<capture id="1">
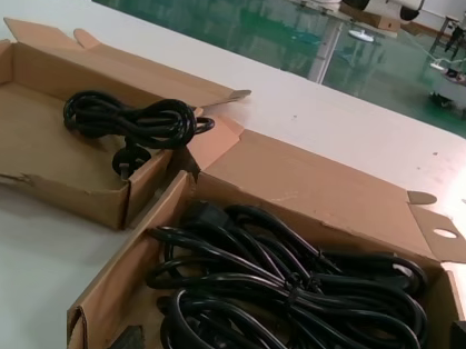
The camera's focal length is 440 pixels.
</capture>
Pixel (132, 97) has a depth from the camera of 51.4 cm.
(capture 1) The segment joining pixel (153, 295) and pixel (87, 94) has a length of 25.5 cm.
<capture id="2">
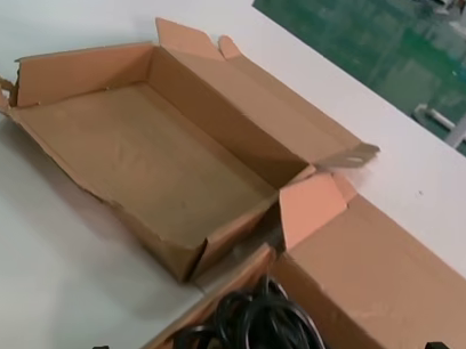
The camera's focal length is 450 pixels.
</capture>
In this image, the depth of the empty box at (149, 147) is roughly 45.6 cm.
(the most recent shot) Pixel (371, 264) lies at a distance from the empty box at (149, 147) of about 24.2 cm.
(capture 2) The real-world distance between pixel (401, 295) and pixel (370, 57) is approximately 282.4 cm.
